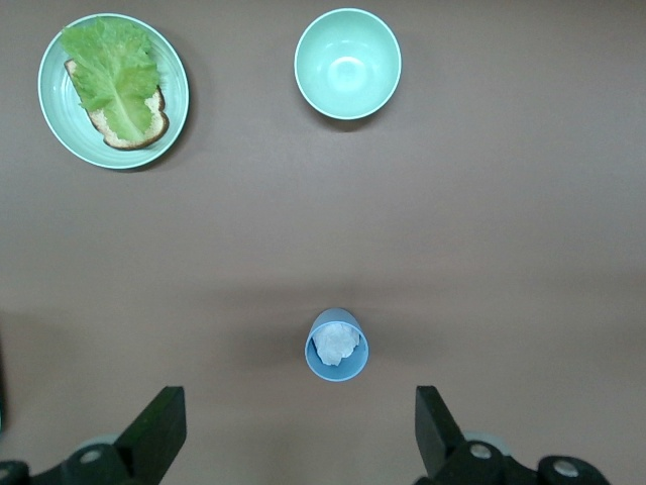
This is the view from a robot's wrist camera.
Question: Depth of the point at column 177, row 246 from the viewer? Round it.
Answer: 58 cm

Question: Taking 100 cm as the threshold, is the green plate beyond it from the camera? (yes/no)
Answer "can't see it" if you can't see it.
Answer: no

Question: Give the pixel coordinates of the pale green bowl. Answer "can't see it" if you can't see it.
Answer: column 347, row 64

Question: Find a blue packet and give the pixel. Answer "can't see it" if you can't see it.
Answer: can't see it

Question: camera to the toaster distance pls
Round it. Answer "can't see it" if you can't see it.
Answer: can't see it

